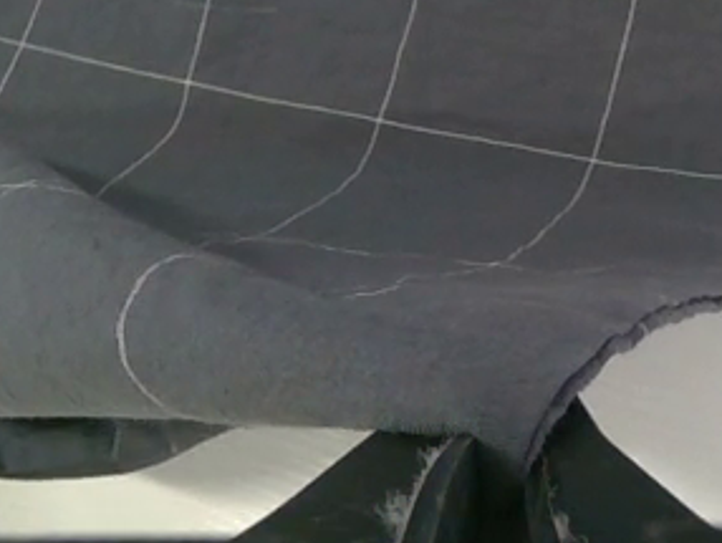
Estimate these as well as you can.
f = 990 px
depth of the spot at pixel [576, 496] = 85 mm.
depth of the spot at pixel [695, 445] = 334 mm.
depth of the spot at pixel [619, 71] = 366 mm.
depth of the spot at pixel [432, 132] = 389 mm.
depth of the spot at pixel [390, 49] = 399 mm.
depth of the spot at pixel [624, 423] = 344 mm.
